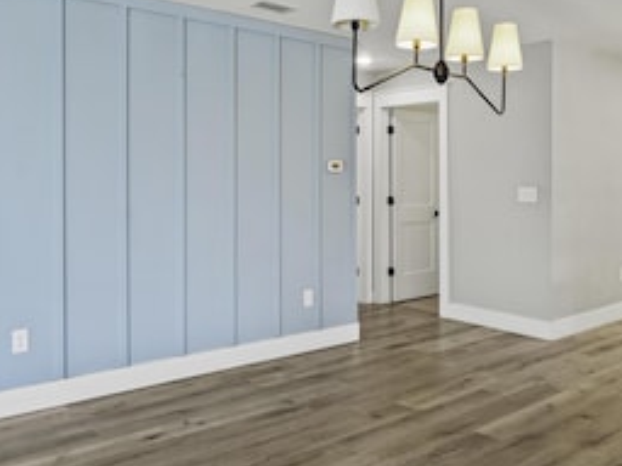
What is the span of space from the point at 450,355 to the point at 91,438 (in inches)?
103

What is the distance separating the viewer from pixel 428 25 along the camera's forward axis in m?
2.46

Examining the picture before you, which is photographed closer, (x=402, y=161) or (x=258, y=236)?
(x=258, y=236)

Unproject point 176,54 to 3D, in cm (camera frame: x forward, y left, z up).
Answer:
(419, 87, 118)

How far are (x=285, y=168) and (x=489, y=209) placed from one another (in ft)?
6.59

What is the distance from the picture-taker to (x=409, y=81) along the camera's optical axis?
21.2 ft

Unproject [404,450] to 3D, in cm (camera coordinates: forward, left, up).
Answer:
(326, -46, -104)

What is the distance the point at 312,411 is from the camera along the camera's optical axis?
12.5 feet

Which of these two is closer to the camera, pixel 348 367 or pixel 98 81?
pixel 98 81

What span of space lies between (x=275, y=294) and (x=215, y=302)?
512 millimetres

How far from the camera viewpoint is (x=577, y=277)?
5.51 metres

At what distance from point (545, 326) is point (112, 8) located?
4.04 m

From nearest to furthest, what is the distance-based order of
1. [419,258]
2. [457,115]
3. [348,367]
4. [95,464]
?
[95,464]
[348,367]
[457,115]
[419,258]

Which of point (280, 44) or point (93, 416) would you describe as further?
point (280, 44)

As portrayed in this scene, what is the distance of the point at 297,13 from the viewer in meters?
4.41

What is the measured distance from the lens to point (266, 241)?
4766 mm

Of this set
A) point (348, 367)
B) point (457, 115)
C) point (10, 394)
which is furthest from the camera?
point (457, 115)

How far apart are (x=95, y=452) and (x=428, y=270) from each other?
186 inches

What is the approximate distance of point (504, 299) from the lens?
5.68m

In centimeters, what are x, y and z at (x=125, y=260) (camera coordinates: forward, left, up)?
(412, 115, -16)

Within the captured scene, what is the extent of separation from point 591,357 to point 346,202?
84.8 inches

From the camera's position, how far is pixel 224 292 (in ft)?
15.1

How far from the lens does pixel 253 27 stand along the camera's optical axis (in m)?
4.54
